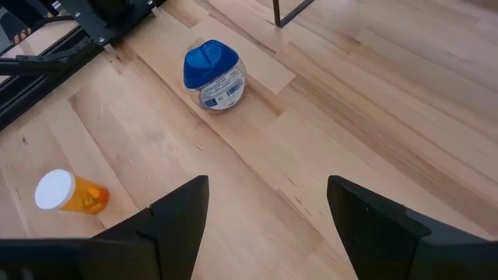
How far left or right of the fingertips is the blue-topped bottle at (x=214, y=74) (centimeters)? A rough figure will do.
Should be 5 centimeters left.

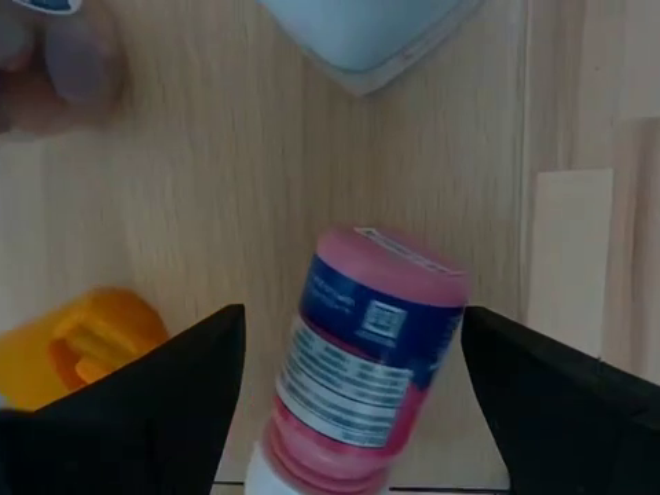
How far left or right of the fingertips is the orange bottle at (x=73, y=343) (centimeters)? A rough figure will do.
Should be 8 centimeters left.

